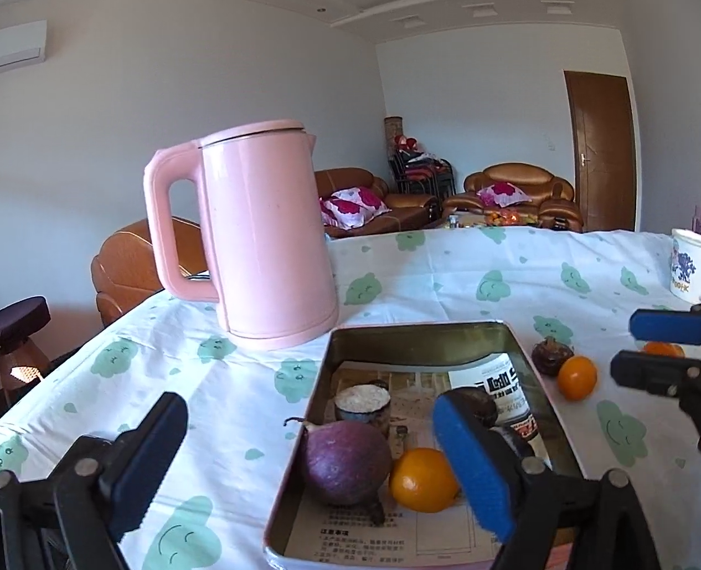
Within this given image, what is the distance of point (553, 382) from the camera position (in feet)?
0.796

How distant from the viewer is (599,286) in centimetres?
40.7

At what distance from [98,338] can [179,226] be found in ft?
3.406

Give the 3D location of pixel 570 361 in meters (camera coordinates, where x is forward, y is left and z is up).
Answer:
(0.225, -0.178, -0.057)

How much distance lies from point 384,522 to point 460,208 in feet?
11.718

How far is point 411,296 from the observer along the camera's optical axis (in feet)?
1.417

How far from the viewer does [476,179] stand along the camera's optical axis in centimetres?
377.3

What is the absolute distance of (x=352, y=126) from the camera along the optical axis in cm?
387.2

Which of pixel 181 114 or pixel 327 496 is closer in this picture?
pixel 327 496

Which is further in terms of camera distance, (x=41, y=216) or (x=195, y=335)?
(x=41, y=216)

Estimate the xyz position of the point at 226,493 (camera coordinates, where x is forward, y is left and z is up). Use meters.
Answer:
(0.172, 0.074, -0.130)

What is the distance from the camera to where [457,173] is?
166.51 inches

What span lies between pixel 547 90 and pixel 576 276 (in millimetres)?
4237

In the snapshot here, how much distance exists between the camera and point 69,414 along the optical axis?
207 mm

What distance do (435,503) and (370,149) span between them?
448.6 centimetres

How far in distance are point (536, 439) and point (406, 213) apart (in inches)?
122.46

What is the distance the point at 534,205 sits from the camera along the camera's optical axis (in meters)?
3.174

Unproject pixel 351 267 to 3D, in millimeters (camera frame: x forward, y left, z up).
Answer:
(473, -2, 25)

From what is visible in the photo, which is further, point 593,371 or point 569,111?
point 569,111

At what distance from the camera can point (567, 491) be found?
59 mm

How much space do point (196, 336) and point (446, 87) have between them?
4685 mm

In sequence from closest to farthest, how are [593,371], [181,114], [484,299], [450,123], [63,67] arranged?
[593,371] → [484,299] → [63,67] → [181,114] → [450,123]

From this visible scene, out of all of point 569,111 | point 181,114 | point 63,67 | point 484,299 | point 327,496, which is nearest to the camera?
point 327,496
